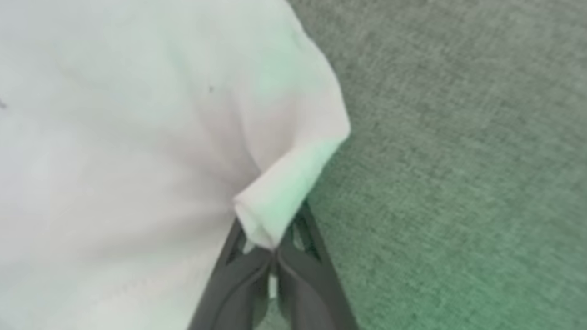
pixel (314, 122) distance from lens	9.0 centimetres
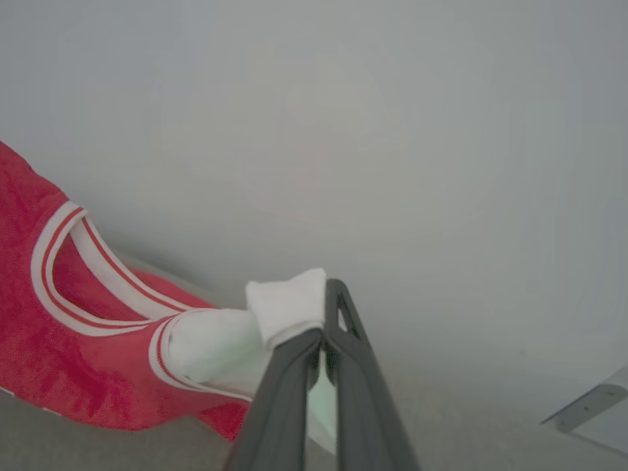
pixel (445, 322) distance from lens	39.9 centimetres
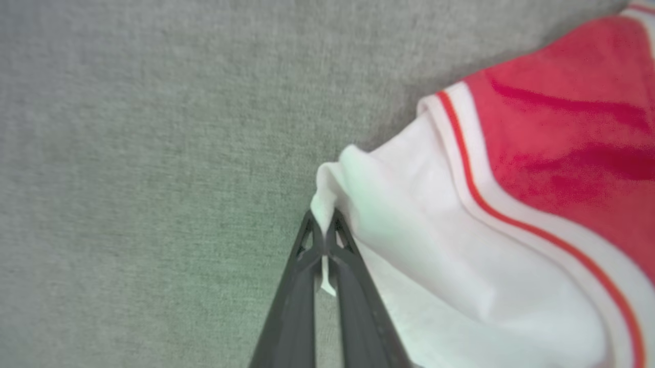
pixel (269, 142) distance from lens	9.2 centimetres
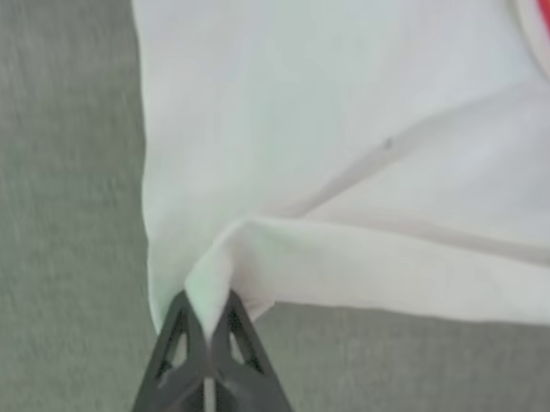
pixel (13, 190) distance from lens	10.9 centimetres
